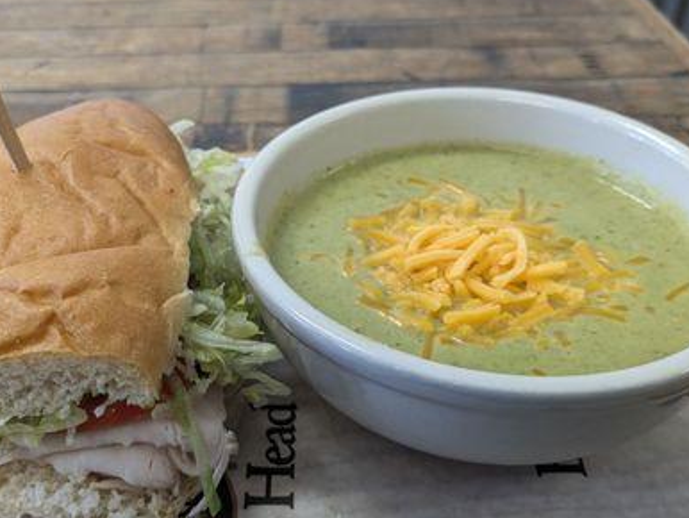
The image puts pixel (368, 288) at a depth of 14.1 inches.
The depth of the wooden toothpick located at (0, 116) is 14.3 inches.
Straight-line distance, the green broccoli soup located at (498, 259) to the wooden toothpick located at (0, 116): 5.7 inches.
The camera's distance to the green broccoli soup located at (498, 259) comes out to 13.9 inches.
